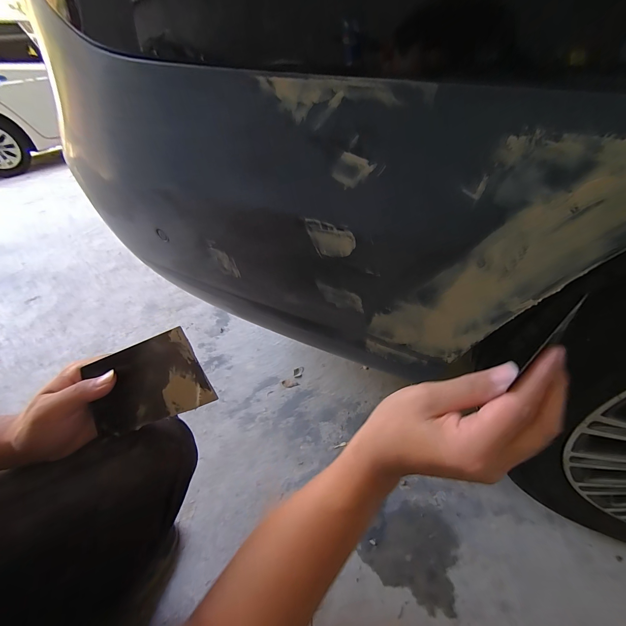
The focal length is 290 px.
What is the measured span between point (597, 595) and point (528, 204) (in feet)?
2.10

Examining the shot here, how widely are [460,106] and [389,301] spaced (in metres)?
0.17

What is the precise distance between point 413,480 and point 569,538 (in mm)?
259

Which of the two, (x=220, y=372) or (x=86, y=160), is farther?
(x=220, y=372)

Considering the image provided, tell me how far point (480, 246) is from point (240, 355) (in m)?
0.77

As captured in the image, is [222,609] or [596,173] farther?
[222,609]

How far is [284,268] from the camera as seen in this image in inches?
13.41

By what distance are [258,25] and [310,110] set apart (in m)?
0.42

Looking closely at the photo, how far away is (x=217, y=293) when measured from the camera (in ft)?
1.54

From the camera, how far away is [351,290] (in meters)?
0.32

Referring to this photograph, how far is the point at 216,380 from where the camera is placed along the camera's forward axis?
827mm

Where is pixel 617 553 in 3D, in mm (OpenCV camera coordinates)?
(511, 403, 481)

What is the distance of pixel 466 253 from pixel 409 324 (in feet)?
0.35

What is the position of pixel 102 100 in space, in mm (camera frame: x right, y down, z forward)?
(-235, -238, 320)

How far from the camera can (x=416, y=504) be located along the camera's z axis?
1.832 ft

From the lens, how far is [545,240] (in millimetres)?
211

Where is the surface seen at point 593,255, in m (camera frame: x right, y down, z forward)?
(0.200, -0.041, 0.204)

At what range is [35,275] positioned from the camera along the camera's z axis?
1.35 meters

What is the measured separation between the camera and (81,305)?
118.5 centimetres

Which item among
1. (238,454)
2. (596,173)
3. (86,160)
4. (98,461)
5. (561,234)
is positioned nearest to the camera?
(596,173)

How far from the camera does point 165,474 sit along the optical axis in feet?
0.99

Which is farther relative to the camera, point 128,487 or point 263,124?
point 128,487

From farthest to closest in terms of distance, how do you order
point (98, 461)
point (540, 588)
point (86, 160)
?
1. point (540, 588)
2. point (86, 160)
3. point (98, 461)
